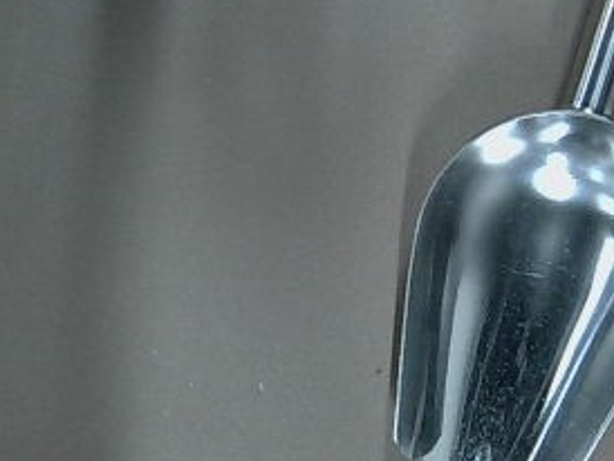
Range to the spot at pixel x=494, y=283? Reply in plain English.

From where the picture was taken, the spot at pixel x=494, y=283 is about 376 mm away.

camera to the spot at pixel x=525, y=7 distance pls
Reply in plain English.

The z-distance from the camera to the spot at pixel x=525, y=7 is 407 mm.

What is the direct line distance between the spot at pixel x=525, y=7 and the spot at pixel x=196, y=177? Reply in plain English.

The Euclidean distance from the spot at pixel x=525, y=7 to the spot at pixel x=196, y=177 measures 144 mm.

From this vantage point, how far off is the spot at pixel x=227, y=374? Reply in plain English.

From where the picture was taken, the spot at pixel x=227, y=374 is about 400 mm away.

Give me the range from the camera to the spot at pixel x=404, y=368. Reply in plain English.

Seen from the camera, the spot at pixel x=404, y=368 lies at a depth of 388 mm.

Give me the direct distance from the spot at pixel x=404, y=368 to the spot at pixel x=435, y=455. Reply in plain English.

Taking depth into account, the spot at pixel x=404, y=368 and the spot at pixel x=435, y=455 are 37 mm apart.

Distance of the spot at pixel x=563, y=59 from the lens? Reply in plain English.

The spot at pixel x=563, y=59 is at a depth of 408 mm.

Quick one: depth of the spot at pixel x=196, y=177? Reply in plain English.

The spot at pixel x=196, y=177 has a depth from the camera of 400 mm.

